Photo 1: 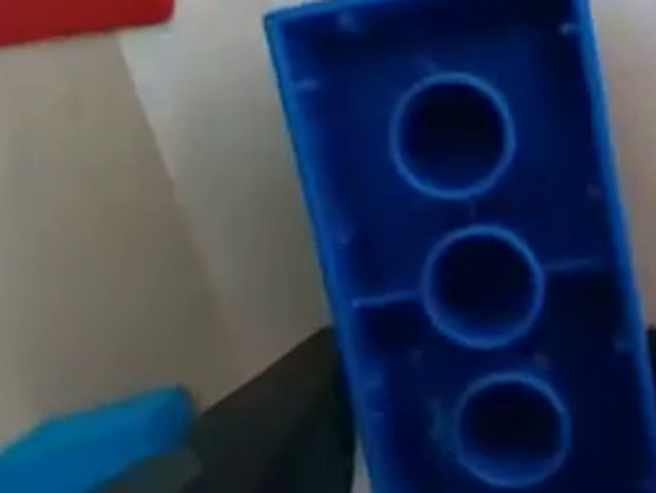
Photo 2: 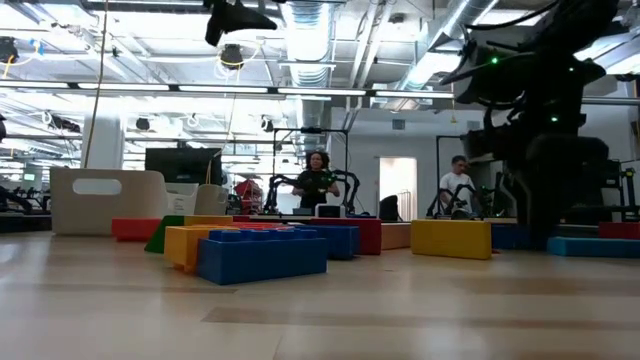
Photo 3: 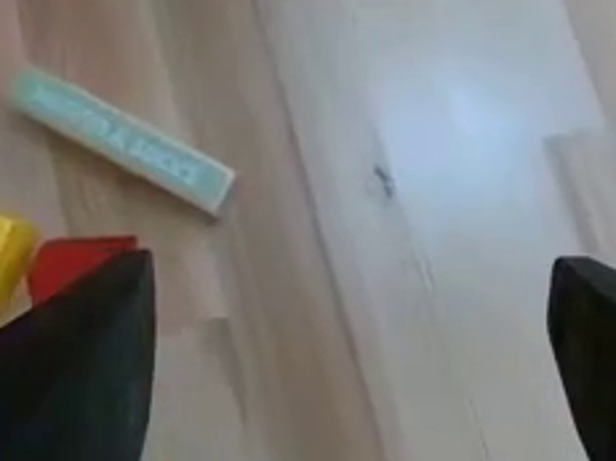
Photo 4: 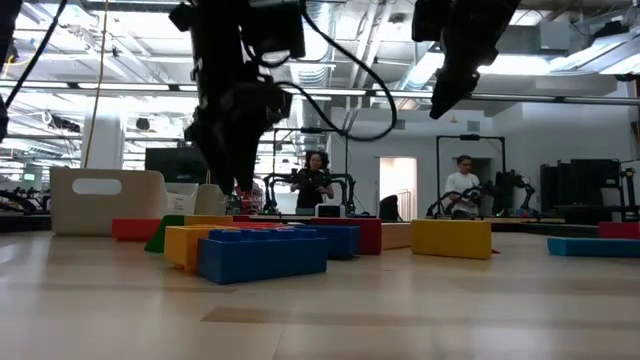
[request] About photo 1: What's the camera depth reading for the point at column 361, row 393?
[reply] 8.4 centimetres.
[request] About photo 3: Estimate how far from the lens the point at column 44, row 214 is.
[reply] 27.6 centimetres.
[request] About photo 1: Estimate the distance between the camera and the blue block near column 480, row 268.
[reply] 8.6 centimetres.
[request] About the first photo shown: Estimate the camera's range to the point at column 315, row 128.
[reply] 8.3 centimetres.
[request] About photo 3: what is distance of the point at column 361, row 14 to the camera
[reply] 28.0 centimetres.
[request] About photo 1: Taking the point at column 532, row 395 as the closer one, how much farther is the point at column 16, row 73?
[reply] 3.0 centimetres.
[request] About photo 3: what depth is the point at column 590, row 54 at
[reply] 27.9 centimetres.
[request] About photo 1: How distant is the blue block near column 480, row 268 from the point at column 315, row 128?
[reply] 2.2 centimetres.
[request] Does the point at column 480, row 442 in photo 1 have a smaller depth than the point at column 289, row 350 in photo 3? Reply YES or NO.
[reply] YES.
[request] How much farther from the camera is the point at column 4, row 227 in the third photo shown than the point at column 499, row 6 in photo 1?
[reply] 16.7 centimetres.
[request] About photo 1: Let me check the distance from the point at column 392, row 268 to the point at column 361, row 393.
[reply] 1.3 centimetres.
